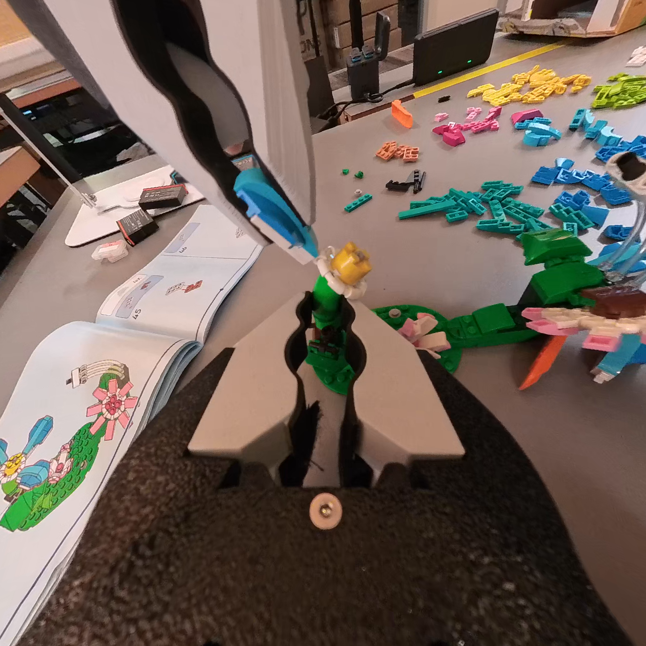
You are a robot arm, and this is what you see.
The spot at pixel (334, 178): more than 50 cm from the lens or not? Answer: No
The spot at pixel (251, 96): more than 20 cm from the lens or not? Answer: No
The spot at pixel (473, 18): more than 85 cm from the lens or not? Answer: No
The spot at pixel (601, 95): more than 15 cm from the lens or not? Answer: Yes
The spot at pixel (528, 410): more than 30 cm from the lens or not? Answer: No
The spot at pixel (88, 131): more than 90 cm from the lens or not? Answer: Yes
